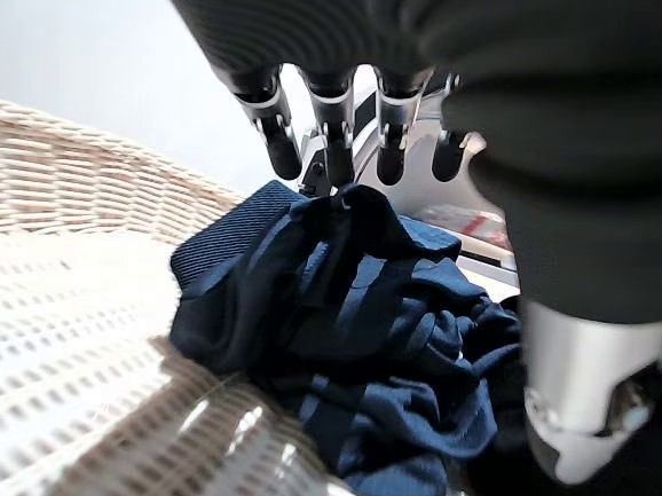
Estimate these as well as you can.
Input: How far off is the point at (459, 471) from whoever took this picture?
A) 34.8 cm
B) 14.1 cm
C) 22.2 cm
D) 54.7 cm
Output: B
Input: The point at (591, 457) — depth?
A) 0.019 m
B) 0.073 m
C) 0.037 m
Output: B
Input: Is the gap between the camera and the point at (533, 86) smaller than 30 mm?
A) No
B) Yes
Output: A
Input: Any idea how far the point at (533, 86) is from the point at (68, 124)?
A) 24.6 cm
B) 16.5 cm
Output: A
